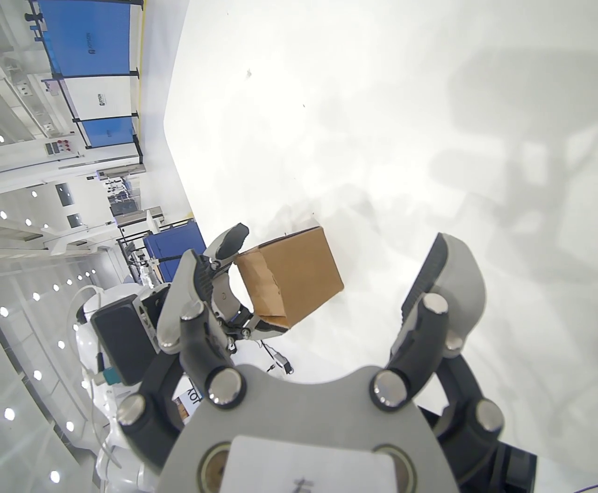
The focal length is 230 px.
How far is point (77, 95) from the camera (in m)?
3.328
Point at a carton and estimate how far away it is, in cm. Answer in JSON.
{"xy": [295, 279], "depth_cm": 22.9}
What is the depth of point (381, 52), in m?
0.151
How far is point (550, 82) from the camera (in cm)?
9.8
